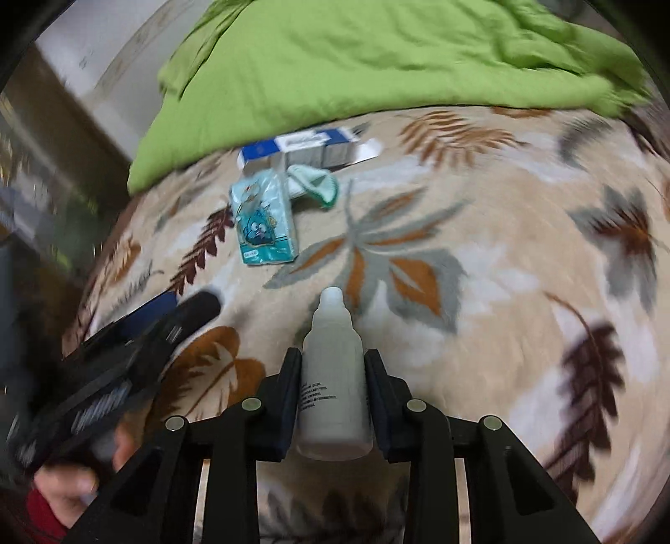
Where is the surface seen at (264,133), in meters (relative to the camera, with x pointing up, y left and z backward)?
(0.266, 0.113, -0.369)

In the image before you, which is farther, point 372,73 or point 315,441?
point 372,73

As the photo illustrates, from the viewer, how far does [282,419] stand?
0.072 meters

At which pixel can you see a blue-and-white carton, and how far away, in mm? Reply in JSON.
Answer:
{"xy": [302, 147], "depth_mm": 206}

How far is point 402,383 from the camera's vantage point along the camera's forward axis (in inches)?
3.60

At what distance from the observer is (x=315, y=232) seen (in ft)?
0.712

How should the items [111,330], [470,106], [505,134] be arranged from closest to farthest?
[111,330], [505,134], [470,106]

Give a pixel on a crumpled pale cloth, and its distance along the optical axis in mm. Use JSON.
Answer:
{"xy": [316, 184], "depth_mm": 208}

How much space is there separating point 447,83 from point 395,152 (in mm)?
166

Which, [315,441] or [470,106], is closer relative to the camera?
[315,441]

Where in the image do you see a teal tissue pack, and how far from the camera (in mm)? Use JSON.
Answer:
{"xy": [264, 222], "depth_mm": 198}

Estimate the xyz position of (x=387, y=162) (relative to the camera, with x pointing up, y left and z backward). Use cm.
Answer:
(13.0, -5.8, -23.5)

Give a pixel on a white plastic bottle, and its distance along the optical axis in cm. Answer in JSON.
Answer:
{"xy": [331, 331], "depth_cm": 11.5}

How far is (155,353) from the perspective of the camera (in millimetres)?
94

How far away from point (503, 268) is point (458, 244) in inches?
1.43

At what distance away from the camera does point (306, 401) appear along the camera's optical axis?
9.5cm

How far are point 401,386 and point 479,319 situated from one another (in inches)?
2.99

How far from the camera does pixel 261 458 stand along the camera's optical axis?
0.211 ft

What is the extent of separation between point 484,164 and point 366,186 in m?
0.112

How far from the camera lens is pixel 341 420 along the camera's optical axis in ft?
0.284

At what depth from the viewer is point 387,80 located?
0.280 metres
